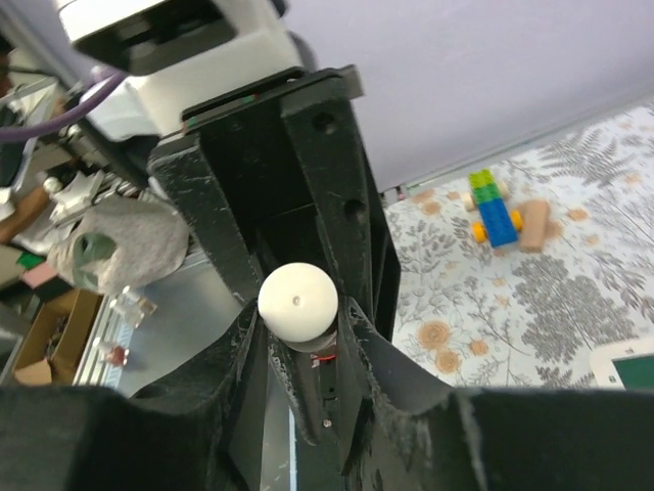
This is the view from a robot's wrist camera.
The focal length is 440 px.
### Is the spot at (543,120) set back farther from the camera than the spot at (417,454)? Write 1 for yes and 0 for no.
1

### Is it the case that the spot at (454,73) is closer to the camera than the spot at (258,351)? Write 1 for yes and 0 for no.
0

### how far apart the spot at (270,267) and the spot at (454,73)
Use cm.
In the real scene, the spot at (270,267) and the spot at (454,73) are separated by 62 centimeters, point to point.

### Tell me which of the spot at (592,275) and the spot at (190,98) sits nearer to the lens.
The nearer to the camera, of the spot at (592,275) and the spot at (190,98), is the spot at (190,98).

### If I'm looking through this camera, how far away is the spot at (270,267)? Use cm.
From where the picture was taken, the spot at (270,267) is about 18 centimeters away.

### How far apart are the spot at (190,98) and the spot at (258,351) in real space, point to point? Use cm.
From the spot at (190,98) to the spot at (258,351) it is 10 centimeters.

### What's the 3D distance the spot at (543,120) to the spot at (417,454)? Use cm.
A straight line from the spot at (543,120) to the spot at (417,454) would be 82 centimeters long.

